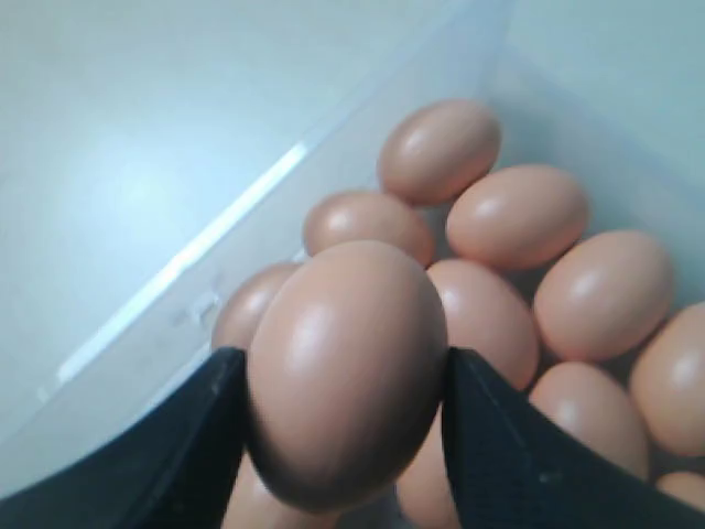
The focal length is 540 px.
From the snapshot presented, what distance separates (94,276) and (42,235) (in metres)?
0.04

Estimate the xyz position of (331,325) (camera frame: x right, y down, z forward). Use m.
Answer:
(-0.004, 0.016, 0.101)

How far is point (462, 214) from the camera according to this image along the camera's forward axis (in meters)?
0.22

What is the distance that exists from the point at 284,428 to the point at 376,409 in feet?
0.06

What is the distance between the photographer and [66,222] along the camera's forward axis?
30.3 centimetres

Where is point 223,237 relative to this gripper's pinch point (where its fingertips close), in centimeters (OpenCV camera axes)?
(-4.8, -3.4, 8.8)

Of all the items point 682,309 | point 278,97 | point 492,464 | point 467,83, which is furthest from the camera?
point 278,97

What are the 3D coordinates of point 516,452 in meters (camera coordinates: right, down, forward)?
(0.024, 0.030, 0.078)

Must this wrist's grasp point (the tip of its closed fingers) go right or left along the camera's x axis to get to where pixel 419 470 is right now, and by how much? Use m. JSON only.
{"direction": "right", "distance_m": 0.025}

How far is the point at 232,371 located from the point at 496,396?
48mm

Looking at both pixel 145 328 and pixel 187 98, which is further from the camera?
pixel 187 98

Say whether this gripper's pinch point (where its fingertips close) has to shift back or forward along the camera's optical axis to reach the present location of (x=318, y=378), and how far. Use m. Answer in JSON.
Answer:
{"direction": "back", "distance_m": 0.023}

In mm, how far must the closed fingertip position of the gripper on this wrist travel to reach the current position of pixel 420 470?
94

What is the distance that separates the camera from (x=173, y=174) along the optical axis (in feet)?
0.99

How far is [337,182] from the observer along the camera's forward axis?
9.79 inches

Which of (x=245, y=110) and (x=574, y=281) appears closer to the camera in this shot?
(x=574, y=281)

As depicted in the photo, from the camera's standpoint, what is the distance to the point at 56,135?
1.058ft

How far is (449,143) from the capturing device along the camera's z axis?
22.0 centimetres

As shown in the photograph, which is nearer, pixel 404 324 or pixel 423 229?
pixel 404 324

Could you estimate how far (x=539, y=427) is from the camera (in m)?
0.09

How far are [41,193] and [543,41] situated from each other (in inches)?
11.33

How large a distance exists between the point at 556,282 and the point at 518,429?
13.8 centimetres

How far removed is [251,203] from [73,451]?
5.34 inches

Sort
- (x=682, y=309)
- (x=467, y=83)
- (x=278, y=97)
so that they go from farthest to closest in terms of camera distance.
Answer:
1. (x=278, y=97)
2. (x=467, y=83)
3. (x=682, y=309)

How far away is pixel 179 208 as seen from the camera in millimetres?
293

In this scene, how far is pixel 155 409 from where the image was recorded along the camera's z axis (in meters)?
0.09

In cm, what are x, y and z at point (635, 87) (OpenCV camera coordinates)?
(13.9, -7.6, 26.9)
